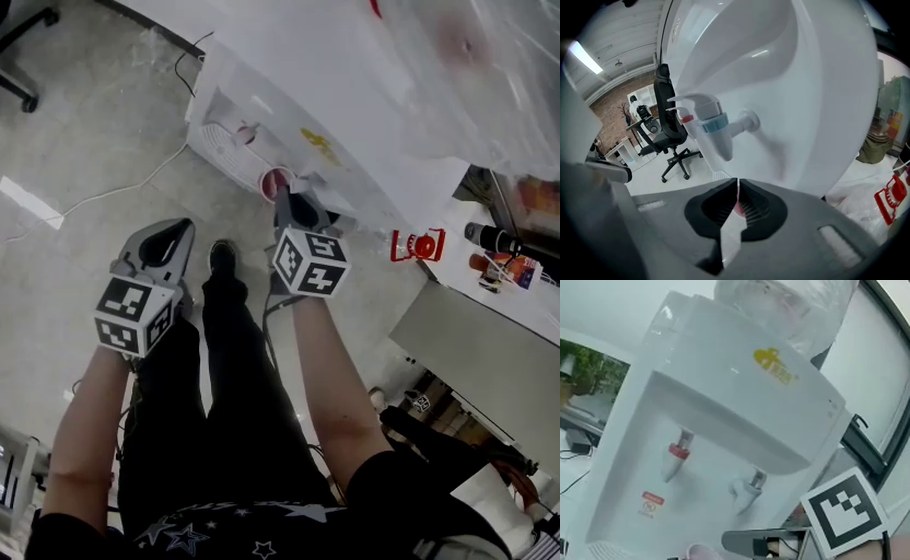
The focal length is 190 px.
From this vantage point, how far off is the point at (x=718, y=521) (meters)? Answer in a sentence.
By my estimate, the point at (x=718, y=521) is 0.282 metres from the camera.
So how far away from us is the point at (x=767, y=546) in this picture (meters)? Answer in a sentence.
In camera coordinates, the point at (x=767, y=546) has a depth of 0.194 metres.
How far away does the point at (x=758, y=513) sit from the point where this was shot (meters)? Answer in a sentence.
The camera sees the point at (x=758, y=513) at a depth of 0.289 metres.
what depth is the point at (x=675, y=353) at
Answer in meters. Answer in a sentence.
From the viewpoint of this photo, the point at (x=675, y=353) is 0.212 metres away.
Which would the camera see as farther away: the point at (x=768, y=333) or the point at (x=637, y=341)? Answer in a sentence.
In this photo, of the point at (x=768, y=333) and the point at (x=637, y=341), the more distant one is the point at (x=637, y=341).
From the camera's point of view, is the point at (x=718, y=517) more than 0.7 metres away? Write 1 for yes and 0 for no.
0
